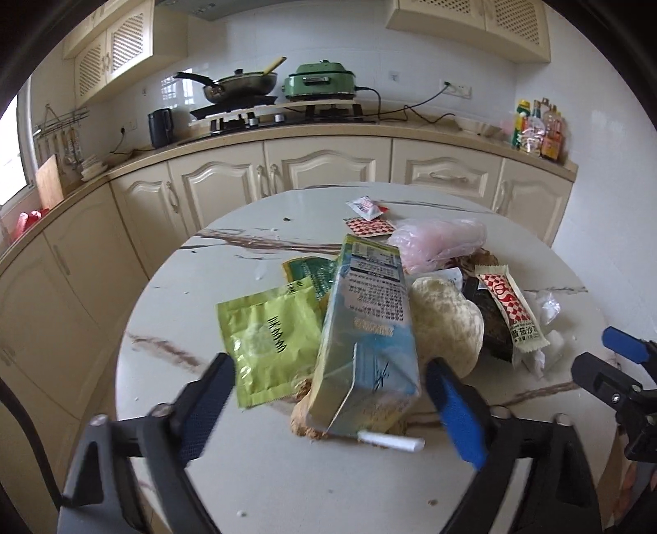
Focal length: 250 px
**Question:** Could you check which is nearer to the camera, pixel (274,422) or pixel (288,88)?
**Answer:** I'd say pixel (274,422).

**Question:** How far into the scene is the green cooker located at (320,80), counting from the camera?
**Answer:** I'd say 55.4 centimetres.

**Question:** does the pan located at (237,84) exceed 100 centimetres in distance from the camera
**Answer:** no

**Question:** What's the camera's distance to pixel (509,390)?
**Answer:** 14.5 centimetres or so.

**Question:** How much distance separates the camera from the round marble table located at (287,473)?
**Answer:** 11.8 centimetres, roughly.

**Question:** Using depth, how far is pixel (260,79) from the pan located at (237,84)?
**Answer:** Around 8.5 centimetres, point to point.

